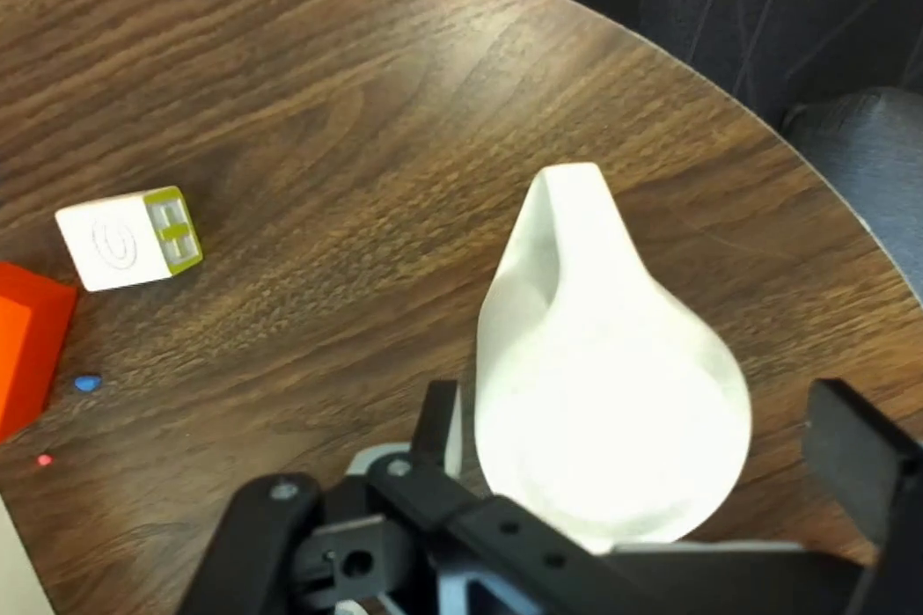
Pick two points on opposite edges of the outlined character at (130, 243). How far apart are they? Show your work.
Actual span ≈ 3.1 cm
Edges: (120, 195), (139, 283)
Span in pixels = √((139 − 120)² + (283 − 195)²) = 90 px
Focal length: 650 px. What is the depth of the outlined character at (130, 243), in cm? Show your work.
Distance from the camera = focal length × actual span / span in pixels = 650 × 3.1 / 90 = 22.4 cm
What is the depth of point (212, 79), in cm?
24.5
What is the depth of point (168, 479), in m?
0.29
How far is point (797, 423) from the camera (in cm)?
29.9
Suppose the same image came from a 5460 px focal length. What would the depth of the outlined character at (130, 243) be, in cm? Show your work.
Distance from the camera = focal length × actual span / span in pixels = 5460 × 3.1 / 90 = 188.1 cm
